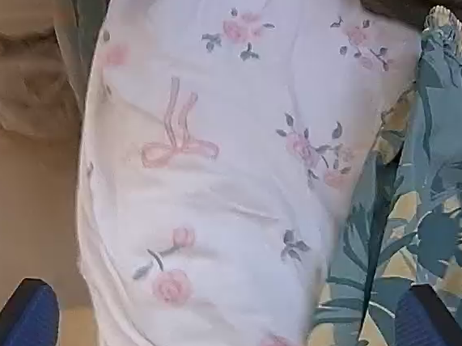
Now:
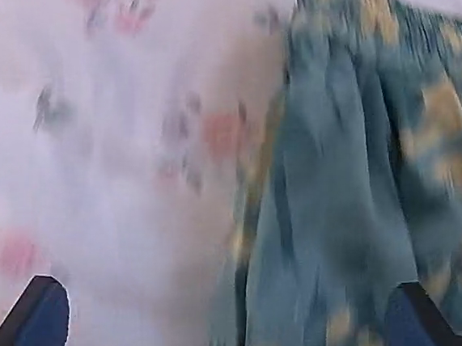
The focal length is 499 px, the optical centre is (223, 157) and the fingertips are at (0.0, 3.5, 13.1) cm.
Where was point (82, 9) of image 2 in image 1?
[304, 166]
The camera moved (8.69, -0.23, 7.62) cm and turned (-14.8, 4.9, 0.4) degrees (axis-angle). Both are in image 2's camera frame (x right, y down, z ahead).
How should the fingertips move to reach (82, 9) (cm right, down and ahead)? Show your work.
In image 1: (304, 166)
Lens distortion: noticeable, but triangulation still works here
Corrected for the turn = (304, 166) rotated by (14.8, -4.9, -0.4) degrees = (262, 35)
Disparity in x = 262 - 82 = 180 px
Pixels from centre = 262 - 223 = 39 px
Depth = (focal length * move right - pixels from centre * move ahead) / disparity = (499 * 8.69 - 39 * 7.62) / 180 = (4336.31 - 297.18) / 180 = 4039.13 / 180 = 22.4 cm
Right of the camera ≈ -6.7 cm
Down from the camera ≈ -7.1 cm
From the fingertips = (right, down, depth) - fingertips = (-6.7, -7.1, 22.4) - (0.0, 3.5, 13.1) = (-6.7, -10.6, 9.3) cm
Would closing now pinch that exact spot? no
